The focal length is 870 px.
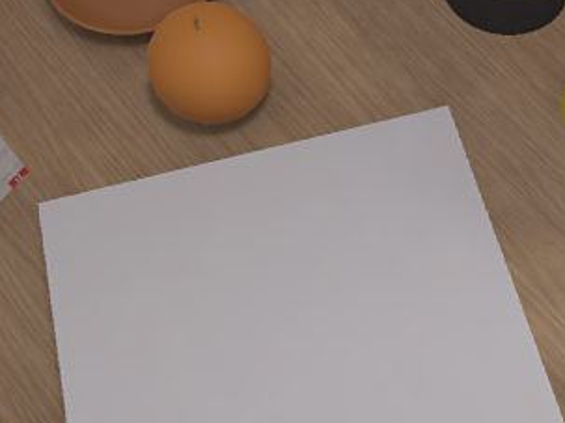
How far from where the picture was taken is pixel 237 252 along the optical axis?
483 mm

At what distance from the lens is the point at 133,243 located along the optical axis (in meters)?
0.494

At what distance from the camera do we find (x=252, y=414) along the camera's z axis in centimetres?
44.3

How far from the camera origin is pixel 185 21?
516 millimetres

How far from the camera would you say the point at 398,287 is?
462mm

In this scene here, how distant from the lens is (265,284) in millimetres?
473

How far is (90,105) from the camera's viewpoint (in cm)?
57.8
